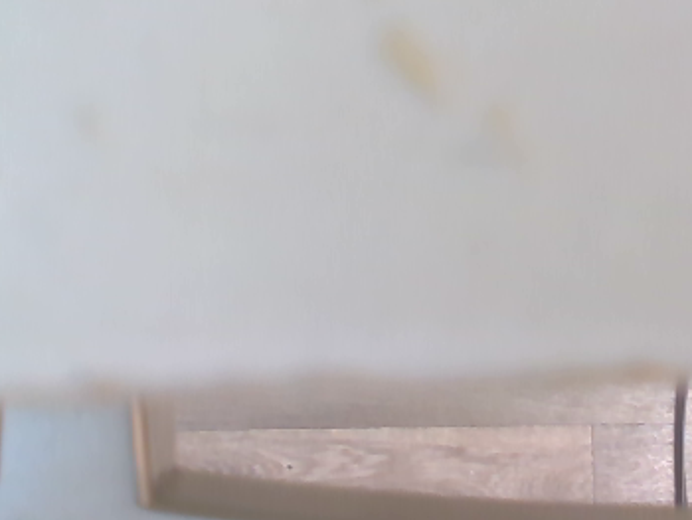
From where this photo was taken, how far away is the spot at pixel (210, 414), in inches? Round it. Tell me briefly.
The spot at pixel (210, 414) appears at a camera distance of 35 inches.

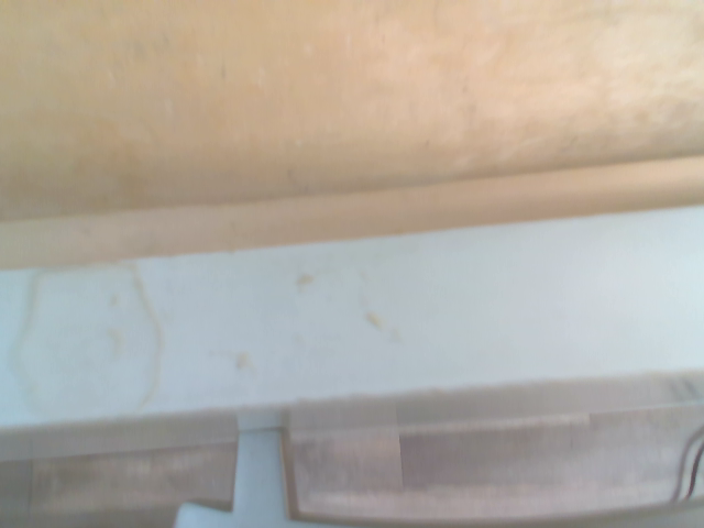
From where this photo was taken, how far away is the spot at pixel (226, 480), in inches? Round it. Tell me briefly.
The spot at pixel (226, 480) appears at a camera distance of 35 inches.

